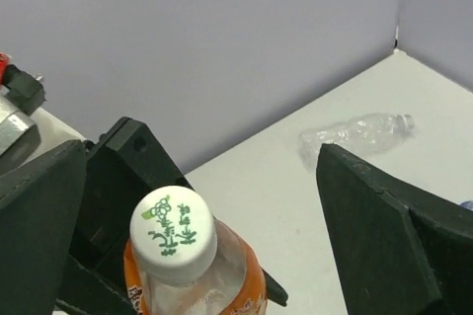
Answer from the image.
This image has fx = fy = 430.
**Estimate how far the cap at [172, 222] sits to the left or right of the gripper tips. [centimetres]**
left by 1.0 centimetres

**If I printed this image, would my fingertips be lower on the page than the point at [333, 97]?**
yes

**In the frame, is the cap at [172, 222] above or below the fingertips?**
below

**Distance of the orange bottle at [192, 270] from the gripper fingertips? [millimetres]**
about 46 millimetres

